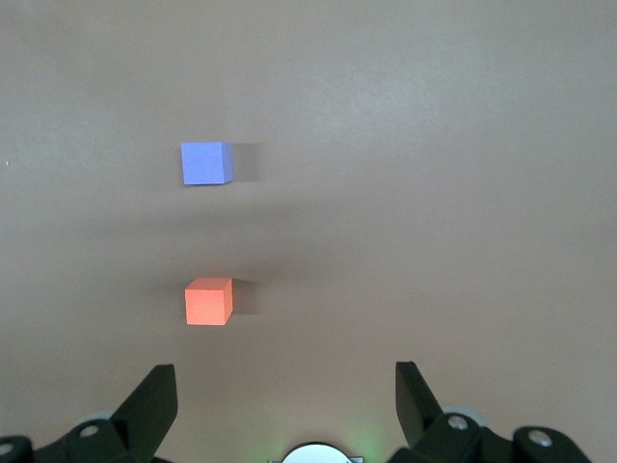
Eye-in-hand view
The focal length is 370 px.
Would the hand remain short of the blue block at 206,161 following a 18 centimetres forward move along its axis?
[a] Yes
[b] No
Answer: a
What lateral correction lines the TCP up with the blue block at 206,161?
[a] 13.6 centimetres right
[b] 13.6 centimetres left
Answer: b
